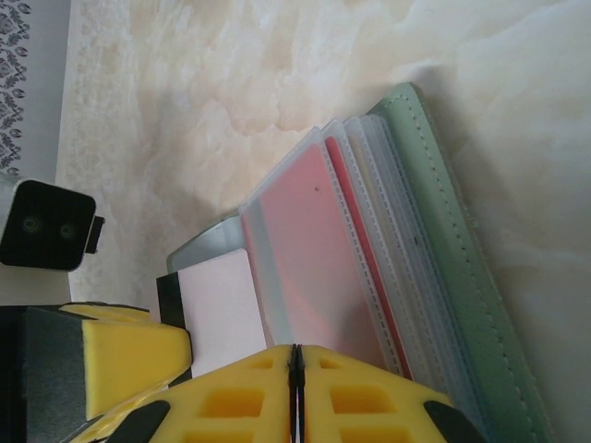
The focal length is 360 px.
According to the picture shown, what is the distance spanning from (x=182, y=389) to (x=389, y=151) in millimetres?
73

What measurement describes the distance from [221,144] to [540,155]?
0.450 ft

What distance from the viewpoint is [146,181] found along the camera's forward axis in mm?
252

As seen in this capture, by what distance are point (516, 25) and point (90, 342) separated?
16.2cm

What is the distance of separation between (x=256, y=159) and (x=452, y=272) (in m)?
0.099

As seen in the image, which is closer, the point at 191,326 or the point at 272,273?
the point at 272,273

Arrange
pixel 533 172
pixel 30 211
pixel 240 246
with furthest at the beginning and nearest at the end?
pixel 30 211 > pixel 240 246 > pixel 533 172

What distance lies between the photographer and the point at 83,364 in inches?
5.13

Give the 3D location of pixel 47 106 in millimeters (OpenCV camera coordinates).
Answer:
(-388, -186, 562)

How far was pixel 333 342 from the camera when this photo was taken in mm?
96

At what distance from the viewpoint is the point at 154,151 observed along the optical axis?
0.242 m

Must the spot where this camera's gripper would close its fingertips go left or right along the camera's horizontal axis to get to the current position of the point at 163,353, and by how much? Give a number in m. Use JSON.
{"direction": "left", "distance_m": 0.051}

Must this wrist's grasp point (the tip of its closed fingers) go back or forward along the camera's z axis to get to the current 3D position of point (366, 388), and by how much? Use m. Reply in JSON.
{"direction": "back", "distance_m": 0.024}

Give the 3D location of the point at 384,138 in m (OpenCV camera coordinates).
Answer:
(0.023, -0.023, 0.096)

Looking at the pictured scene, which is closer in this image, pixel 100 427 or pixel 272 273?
pixel 272 273

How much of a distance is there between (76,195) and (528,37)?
20.2 cm

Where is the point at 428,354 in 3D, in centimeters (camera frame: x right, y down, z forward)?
(2.9, 2.8, 7.9)

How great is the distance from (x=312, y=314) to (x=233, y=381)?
37 millimetres

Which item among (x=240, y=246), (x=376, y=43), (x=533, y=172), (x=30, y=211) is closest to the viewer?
(x=533, y=172)

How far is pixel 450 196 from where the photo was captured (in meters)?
0.086

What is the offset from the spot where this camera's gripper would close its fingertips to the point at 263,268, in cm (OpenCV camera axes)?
(-1.2, -2.1, 3.2)

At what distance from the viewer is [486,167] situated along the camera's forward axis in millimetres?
88

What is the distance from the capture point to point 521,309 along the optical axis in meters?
0.081

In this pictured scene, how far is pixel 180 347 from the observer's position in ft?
0.465

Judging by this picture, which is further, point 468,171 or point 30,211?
point 30,211

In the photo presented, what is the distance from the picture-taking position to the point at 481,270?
80mm

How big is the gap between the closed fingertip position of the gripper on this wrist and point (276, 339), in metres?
0.027
